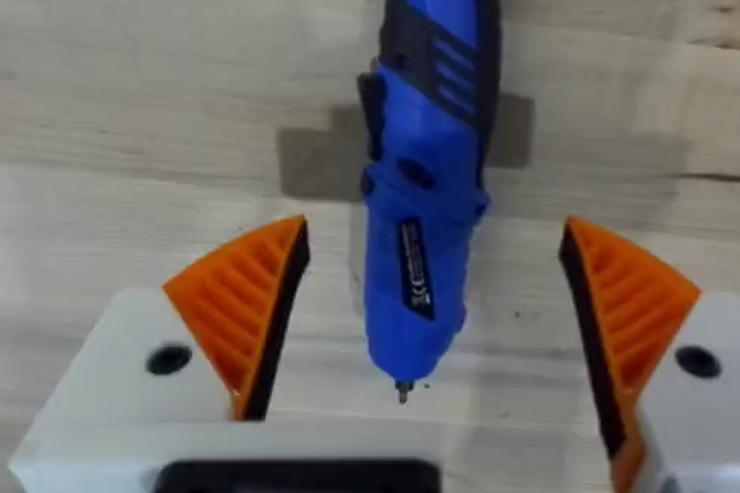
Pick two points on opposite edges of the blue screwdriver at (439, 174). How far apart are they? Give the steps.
True span ~ 4.9 cm
Edge pixels: (363, 174), (482, 174)
Span in pixels = 482 - 363 = 119 px
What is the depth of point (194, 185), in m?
0.265
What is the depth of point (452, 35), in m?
0.202
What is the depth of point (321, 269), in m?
0.287
